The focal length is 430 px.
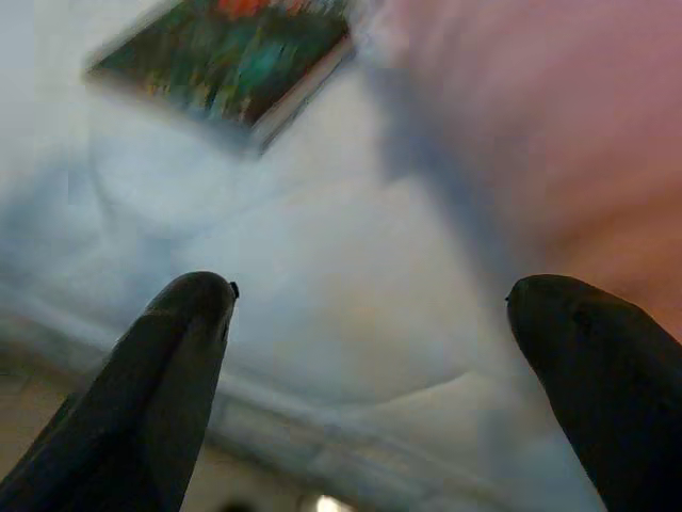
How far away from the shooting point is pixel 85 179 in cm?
22.0

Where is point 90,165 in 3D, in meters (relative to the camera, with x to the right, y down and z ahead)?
(-0.130, -0.045, 0.222)

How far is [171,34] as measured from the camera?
0.839 ft

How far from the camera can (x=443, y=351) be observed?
0.567 ft

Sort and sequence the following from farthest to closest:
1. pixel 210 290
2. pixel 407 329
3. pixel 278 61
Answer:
pixel 278 61
pixel 407 329
pixel 210 290

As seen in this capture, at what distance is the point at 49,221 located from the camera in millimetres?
219

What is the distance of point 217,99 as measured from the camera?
21.4cm

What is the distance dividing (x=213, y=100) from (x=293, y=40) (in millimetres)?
59

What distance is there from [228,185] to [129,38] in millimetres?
137

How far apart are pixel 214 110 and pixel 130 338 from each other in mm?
165

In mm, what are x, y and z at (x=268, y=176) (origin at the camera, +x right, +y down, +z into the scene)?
(-35, -36, 204)

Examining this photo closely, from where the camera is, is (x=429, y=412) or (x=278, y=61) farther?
(x=278, y=61)

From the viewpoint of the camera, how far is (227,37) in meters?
0.24

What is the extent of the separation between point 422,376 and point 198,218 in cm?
12.3

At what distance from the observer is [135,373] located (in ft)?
0.20

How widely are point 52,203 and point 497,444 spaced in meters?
0.24

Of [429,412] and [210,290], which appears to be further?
[429,412]

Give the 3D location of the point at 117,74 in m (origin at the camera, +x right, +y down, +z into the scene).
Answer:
(-0.128, -0.102, 0.245)

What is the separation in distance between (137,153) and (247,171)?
62 mm

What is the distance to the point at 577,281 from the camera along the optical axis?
0.297 ft

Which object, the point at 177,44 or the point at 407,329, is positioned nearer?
the point at 407,329

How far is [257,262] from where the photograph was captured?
0.19 metres

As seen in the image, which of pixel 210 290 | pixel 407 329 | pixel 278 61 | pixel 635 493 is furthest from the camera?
pixel 278 61
